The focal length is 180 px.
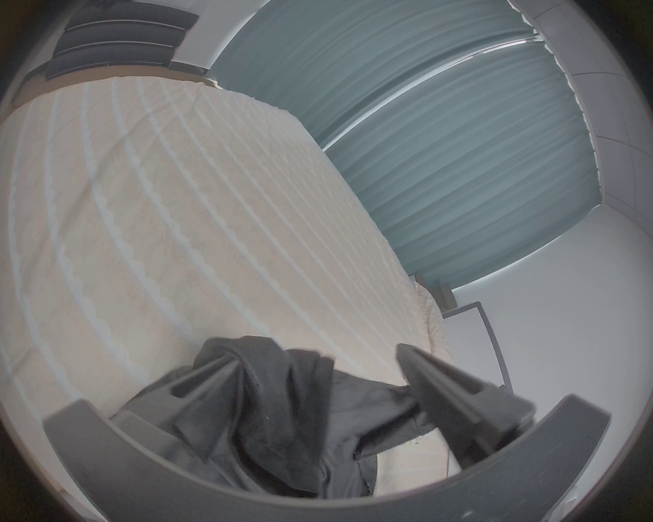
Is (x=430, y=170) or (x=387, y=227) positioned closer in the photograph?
(x=430, y=170)

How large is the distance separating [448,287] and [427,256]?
444 mm

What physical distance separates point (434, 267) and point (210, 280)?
1.791m

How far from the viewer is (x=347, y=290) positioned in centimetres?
49.6

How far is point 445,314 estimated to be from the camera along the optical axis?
4.541 feet

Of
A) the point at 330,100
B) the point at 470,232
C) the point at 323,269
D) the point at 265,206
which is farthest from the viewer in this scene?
the point at 470,232

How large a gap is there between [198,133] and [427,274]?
1.893 meters

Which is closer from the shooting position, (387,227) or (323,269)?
(323,269)

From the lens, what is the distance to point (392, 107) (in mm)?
969

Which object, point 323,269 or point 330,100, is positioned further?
point 330,100

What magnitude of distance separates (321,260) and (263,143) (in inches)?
16.92

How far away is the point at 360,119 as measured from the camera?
107.4 cm

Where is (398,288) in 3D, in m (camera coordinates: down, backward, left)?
(0.147, -0.902, -0.386)

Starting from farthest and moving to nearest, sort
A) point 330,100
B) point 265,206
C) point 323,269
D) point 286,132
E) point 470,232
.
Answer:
point 470,232 > point 330,100 > point 286,132 > point 323,269 > point 265,206

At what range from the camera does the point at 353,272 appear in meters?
0.574

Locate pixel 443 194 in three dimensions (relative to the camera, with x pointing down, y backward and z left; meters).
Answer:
(-0.528, -1.188, -0.927)

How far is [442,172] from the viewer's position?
110.4 centimetres

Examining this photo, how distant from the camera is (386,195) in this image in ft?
4.371

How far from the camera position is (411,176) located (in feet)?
3.936

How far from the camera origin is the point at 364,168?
4.183 ft

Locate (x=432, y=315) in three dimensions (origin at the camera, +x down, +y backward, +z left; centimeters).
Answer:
(37.8, -107.7, -73.6)

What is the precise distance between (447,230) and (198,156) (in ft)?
5.485

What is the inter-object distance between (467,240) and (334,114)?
1529mm
